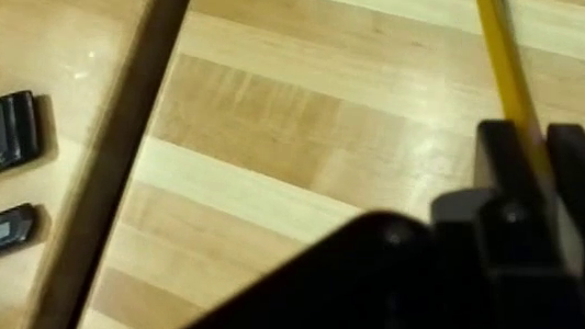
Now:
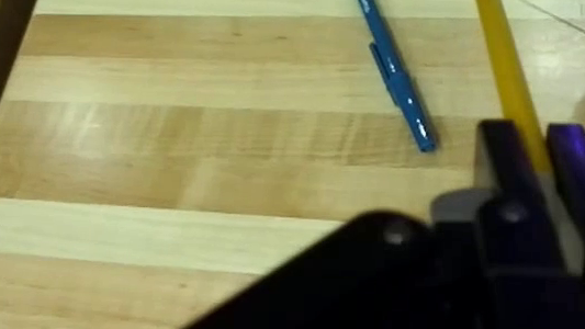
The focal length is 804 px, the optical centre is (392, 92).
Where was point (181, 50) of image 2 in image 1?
[327, 36]
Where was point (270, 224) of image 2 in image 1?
hidden
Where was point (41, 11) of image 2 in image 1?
out of view
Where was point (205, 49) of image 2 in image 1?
[348, 40]
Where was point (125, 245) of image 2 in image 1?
[266, 210]
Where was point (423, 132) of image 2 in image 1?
hidden
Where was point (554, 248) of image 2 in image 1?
on the gripper
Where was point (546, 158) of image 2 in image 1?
on the gripper
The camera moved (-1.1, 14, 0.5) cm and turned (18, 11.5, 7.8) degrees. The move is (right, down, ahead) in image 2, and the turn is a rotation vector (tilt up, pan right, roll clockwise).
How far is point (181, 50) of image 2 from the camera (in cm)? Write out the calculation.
Match in image 1: (327, 36)
Lens distortion: small
With the camera's turn undone = (327, 36) rotated by (-18, -11.5, -7.8) degrees = (165, 318)
Disparity in y = 318 − 50 = 268 px
Pixels from centre = 318 − 92 = 226 px
Depth = (focal length × move down − pixels from centre × move ahead) / disparity = (804 × 14 − 226 × 0.5) / 268 = (11256 − 113) / 268 = 11143 / 268 = 41.6 cm
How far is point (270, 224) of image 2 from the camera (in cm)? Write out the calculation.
Match in image 1: hidden, so can't triangulate
Depth ≈ 36.6 cm
